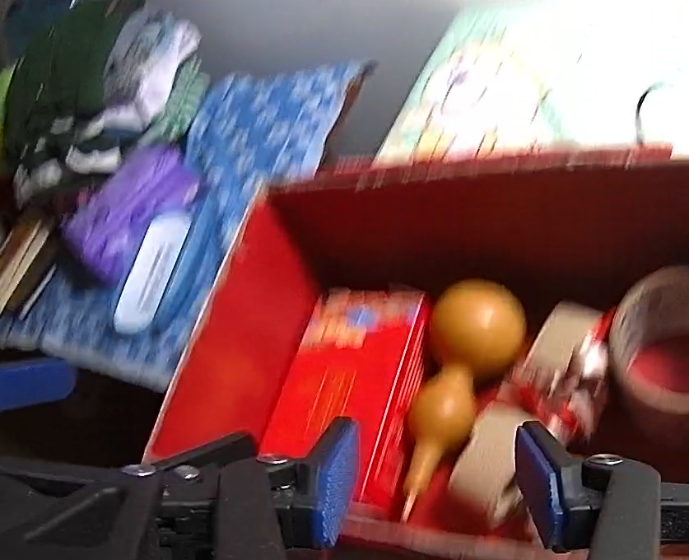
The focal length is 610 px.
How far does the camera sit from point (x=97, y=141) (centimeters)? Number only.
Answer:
68.4
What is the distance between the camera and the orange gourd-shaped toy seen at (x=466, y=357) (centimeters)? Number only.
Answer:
33.2
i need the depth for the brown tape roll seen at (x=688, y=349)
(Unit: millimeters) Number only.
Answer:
293
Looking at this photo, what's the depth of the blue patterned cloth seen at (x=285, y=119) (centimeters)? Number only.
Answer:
68.5
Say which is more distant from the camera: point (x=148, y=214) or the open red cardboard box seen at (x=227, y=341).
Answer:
point (x=148, y=214)
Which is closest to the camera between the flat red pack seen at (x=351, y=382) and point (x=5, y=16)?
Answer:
flat red pack seen at (x=351, y=382)
